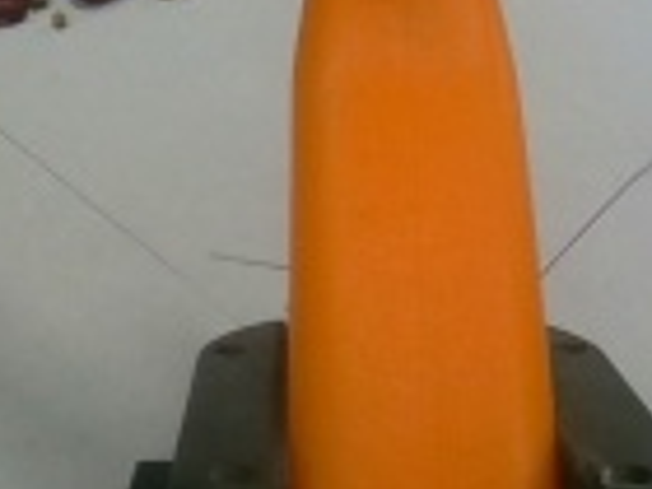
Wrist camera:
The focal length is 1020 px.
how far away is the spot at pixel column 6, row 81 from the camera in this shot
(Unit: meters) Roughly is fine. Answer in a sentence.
The distance between the lens and the spot at pixel column 6, row 81 is 0.25 metres.
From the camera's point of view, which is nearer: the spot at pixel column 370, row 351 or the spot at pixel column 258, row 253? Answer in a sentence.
When the spot at pixel column 370, row 351 and the spot at pixel column 258, row 253 are compared by distance to the camera, the closer is the spot at pixel column 370, row 351.
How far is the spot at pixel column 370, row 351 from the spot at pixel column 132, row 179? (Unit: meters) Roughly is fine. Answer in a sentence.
As the crow flies, the spot at pixel column 370, row 351 to the spot at pixel column 132, row 179 is 0.16 metres.
